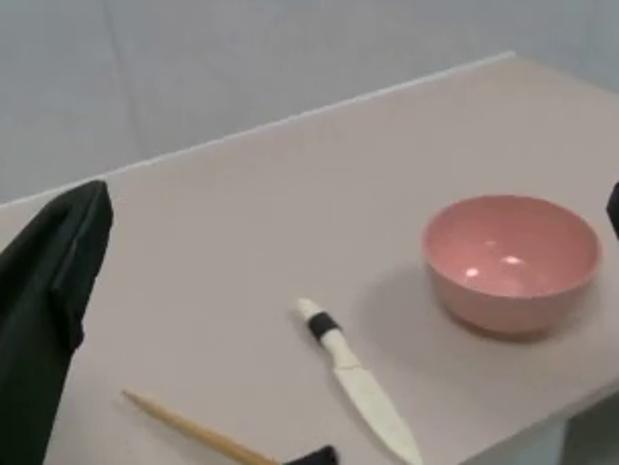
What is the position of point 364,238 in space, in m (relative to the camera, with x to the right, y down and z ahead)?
(0.058, 0.007, 0.715)

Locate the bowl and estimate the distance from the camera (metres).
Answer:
(512, 262), 0.623 metres

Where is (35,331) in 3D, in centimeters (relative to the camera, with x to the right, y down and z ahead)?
(-3.9, 1.4, 9.4)

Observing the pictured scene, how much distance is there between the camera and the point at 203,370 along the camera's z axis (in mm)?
573

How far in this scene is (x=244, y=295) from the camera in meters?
0.66

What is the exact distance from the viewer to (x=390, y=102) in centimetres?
102.3

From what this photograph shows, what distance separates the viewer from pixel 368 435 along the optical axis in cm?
49.9

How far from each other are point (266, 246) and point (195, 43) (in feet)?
1.05

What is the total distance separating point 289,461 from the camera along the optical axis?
48.7 centimetres

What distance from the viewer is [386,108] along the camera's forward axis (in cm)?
100.1

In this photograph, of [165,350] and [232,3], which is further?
[232,3]

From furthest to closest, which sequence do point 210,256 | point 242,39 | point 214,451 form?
point 242,39, point 210,256, point 214,451

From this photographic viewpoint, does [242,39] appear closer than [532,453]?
No

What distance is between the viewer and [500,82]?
1.04 m

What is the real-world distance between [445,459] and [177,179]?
538mm

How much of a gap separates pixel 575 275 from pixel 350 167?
1.170 ft

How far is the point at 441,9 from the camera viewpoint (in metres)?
1.03

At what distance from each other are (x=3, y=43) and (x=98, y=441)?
0.49 metres
